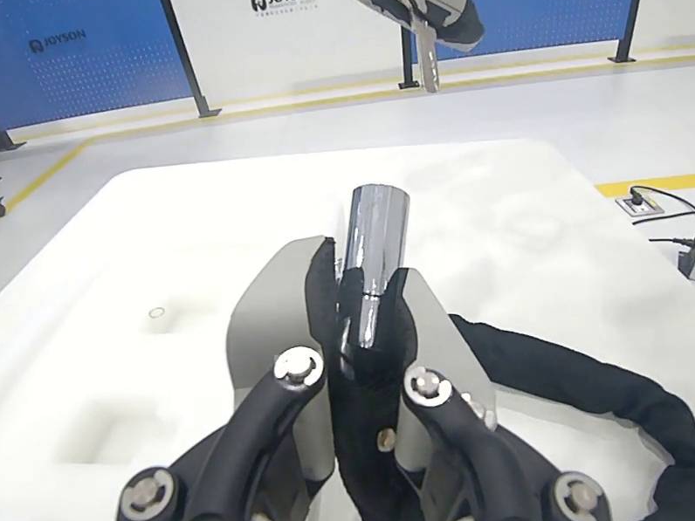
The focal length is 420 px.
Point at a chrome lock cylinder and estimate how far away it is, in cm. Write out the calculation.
Location: (376, 223)
Opposite edges: (344, 261), (397, 268)
Size in pixels = √((397 − 344)² + (268 − 261)²) = 53 px
Real size ≈ 1.7 cm
Depth = focal length × real size / size in pixels = 420 × 1.7 / 53 = 13.5 cm
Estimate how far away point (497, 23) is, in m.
2.73
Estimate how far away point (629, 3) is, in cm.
264.4
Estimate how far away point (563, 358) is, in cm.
25.4
